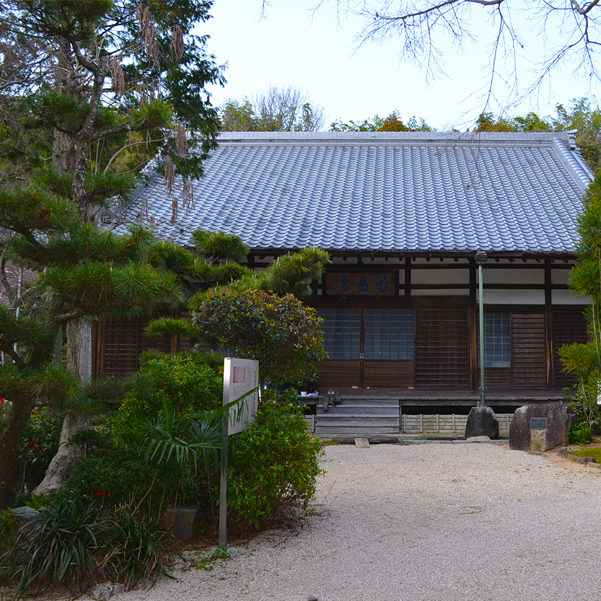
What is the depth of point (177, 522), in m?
4.422
